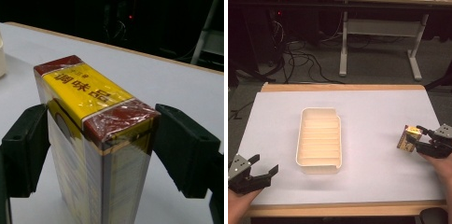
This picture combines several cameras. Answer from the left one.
1. Depth difference? the surface at <219, 38> vs. the surface at <208, 156>.
Options: 0.803m | 1.389m
1.389m
2. Depth estimate for the surface at <156, 215>, please.
Options: 0.167m | 0.110m
0.167m
3. What is the direct line distance between the surface at <193, 128> and the surface at <213, 144>?
0.009m.
4. From the camera's point of view, is the surface at <168, 47> or the surface at <213, 144> farther away?
Options: the surface at <168, 47> | the surface at <213, 144>
the surface at <168, 47>
5. What's the distance from my viewpoint to the surface at <193, 128>?
Options: 0.080m | 0.120m
0.080m
6. What's the z-distance of the surface at <47, 58> from the camera?
Options: 0.378m | 0.581m
0.378m
